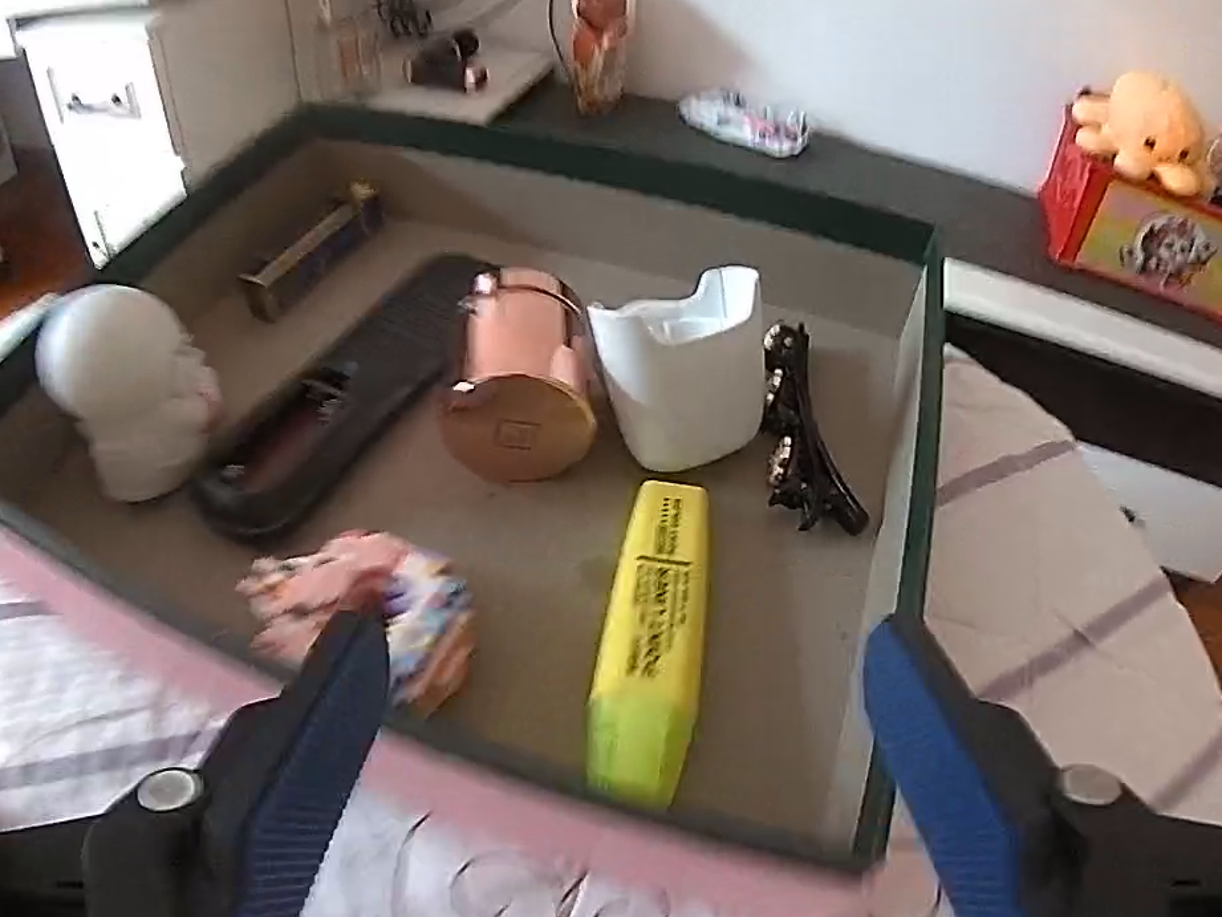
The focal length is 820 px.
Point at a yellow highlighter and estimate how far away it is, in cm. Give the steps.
Position in the image: (648, 673)
Edge pixels: (602, 633), (702, 650)
Span in the image = sqrt((702 - 602)**2 + (650 - 633)**2) = 101 px
True span ~ 2.6 cm
Depth = focal length * true span / span in the image = 820 * 2.6 / 101 = 21.1 cm
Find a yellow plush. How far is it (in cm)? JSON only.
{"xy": [1141, 122], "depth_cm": 82.8}
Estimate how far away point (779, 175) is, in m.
1.059
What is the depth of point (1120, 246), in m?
0.927
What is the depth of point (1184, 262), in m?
0.900
